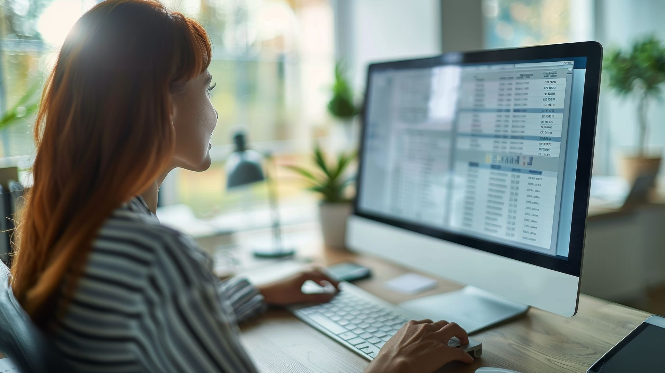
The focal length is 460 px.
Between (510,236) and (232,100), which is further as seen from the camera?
(232,100)

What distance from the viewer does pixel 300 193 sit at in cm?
252

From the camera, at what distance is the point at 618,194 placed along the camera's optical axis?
5.65ft

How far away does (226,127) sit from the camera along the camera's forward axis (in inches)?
102

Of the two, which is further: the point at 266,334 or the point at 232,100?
the point at 232,100

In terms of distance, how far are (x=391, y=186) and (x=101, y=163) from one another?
26.7 inches

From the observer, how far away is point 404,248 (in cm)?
105

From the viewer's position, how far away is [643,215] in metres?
1.62

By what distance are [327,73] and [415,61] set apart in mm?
1359

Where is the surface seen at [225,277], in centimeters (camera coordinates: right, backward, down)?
(-27, -118, 23)

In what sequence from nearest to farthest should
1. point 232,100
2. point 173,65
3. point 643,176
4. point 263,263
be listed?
point 173,65 < point 263,263 < point 643,176 < point 232,100

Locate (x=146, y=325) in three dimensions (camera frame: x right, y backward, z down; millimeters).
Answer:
(-202, -497, 151)

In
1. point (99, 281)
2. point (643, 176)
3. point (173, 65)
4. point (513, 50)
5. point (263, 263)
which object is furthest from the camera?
point (643, 176)

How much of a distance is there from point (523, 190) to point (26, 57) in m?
1.65

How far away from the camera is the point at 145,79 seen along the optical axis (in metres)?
0.58

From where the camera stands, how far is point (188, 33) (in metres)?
0.65

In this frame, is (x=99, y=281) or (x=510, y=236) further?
(x=510, y=236)

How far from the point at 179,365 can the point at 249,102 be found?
187cm

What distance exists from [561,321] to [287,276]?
569 mm

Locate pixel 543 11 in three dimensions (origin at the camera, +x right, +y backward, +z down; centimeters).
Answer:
(96, -208, -80)

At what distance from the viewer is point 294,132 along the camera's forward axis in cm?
242

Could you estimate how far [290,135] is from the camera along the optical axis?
7.97 feet

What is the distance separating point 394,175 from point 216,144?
149 cm
